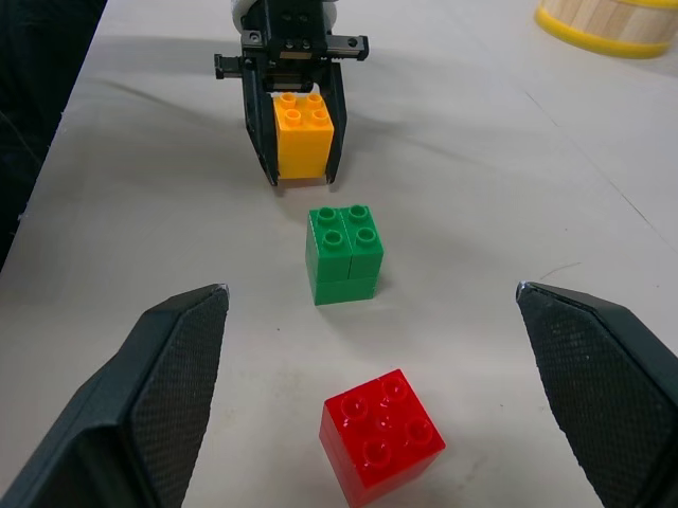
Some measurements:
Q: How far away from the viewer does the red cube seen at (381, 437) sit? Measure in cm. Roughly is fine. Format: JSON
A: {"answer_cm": 13}
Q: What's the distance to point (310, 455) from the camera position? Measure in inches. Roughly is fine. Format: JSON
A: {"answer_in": 6}
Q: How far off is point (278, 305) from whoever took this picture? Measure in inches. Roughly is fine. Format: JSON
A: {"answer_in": 8}
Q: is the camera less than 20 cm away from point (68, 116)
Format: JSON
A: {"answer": false}
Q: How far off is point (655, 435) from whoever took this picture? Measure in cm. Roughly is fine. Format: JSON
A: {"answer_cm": 6}
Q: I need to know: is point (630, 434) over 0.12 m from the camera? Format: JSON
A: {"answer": false}
